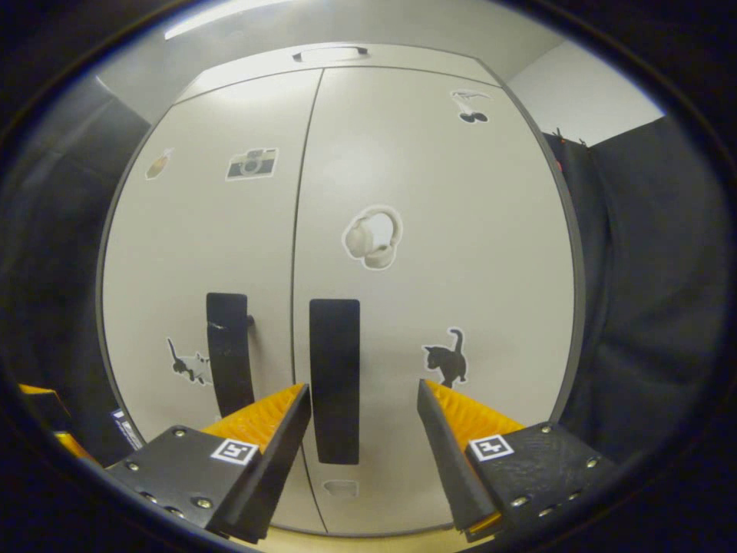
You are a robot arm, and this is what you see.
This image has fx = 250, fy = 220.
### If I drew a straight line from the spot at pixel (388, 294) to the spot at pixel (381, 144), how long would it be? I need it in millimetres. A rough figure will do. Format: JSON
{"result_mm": 147}

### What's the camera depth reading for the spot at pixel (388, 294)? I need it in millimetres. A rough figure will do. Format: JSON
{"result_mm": 172}

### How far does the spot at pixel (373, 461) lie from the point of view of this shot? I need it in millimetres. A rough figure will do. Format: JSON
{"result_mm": 159}

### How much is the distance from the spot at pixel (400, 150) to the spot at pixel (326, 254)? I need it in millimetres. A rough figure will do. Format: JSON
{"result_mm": 121}

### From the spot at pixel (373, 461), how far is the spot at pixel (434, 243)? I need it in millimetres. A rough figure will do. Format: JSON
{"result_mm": 219}

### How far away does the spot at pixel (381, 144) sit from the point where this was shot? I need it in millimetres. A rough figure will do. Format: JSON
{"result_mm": 187}

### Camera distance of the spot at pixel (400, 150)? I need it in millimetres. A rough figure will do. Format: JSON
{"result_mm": 186}

